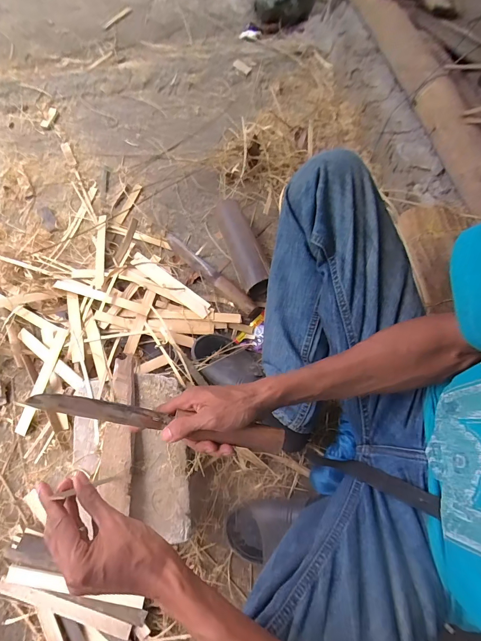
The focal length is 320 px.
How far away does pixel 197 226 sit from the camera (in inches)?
33.10

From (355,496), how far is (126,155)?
0.959m

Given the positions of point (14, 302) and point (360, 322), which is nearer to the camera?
point (360, 322)

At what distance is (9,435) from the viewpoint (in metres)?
0.570

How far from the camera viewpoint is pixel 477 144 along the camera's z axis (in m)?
0.780

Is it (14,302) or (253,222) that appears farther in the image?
(253,222)

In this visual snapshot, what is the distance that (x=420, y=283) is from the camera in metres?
0.750

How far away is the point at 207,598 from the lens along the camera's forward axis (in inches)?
10.42

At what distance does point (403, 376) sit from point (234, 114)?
93.7cm

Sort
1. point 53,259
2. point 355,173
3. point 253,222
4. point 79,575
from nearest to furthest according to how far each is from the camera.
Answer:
1. point 79,575
2. point 355,173
3. point 53,259
4. point 253,222

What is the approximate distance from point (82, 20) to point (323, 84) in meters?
0.867

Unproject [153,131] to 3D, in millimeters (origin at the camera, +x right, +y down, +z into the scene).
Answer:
(-265, -545, 976)

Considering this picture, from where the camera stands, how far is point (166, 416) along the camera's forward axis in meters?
0.364

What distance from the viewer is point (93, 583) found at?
247 millimetres

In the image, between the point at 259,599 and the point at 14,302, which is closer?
the point at 259,599

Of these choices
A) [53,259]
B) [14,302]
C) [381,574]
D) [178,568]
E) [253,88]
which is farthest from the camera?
[253,88]

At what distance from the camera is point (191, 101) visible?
3.409ft

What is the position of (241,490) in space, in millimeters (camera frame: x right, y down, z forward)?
(-2, 332, 588)

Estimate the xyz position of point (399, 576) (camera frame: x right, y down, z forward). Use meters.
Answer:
(0.173, 0.286, 0.349)

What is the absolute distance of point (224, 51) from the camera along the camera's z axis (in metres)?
1.185

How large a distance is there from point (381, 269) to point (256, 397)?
25.0cm

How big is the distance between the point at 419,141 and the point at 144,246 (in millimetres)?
720

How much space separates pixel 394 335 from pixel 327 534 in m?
0.251
